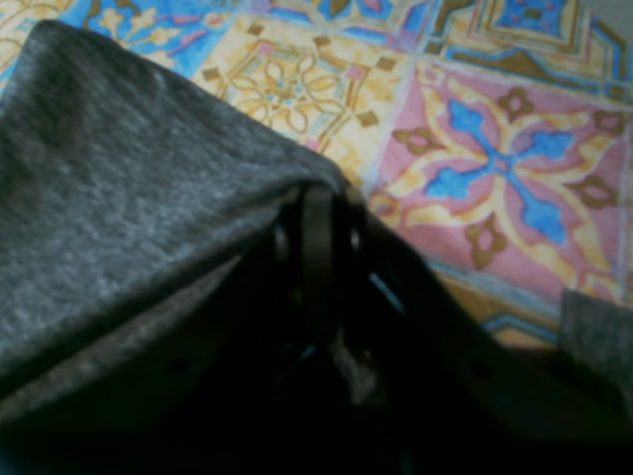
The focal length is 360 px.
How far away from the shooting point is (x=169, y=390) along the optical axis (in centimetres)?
5.5

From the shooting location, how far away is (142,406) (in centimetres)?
5.2

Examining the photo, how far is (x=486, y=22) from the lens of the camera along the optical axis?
0.175 meters

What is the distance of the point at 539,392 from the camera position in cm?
5.3

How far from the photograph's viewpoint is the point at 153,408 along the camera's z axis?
52 mm
